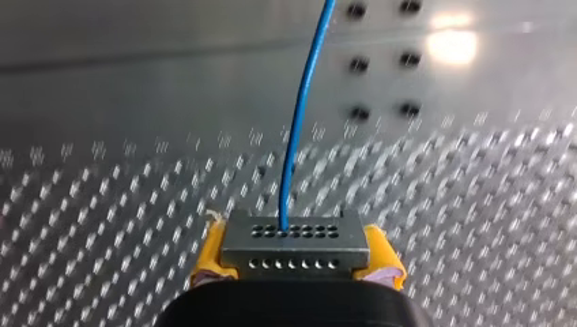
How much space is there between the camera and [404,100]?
24.9 cm

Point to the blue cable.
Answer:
(300, 123)

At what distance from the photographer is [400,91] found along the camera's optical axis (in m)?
0.25

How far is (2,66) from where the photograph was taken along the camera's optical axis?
0.24 m

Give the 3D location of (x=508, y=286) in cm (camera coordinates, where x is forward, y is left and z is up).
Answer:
(29.5, -15.6, -8.0)

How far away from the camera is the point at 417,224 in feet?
0.91

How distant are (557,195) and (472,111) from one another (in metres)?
0.09

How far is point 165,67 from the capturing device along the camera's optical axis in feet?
0.80

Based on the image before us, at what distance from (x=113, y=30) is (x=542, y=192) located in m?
0.28

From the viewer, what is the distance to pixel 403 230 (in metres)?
0.28

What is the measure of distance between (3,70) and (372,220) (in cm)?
24.6

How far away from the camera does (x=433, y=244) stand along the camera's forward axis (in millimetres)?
283

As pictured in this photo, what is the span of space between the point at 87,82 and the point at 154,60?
0.141ft

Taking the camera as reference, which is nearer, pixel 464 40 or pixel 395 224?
pixel 464 40

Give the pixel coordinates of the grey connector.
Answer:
[295, 248]

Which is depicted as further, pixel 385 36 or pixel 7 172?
pixel 7 172

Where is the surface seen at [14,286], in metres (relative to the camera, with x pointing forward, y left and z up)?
(0.294, 0.198, -0.080)

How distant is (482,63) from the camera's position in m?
0.24
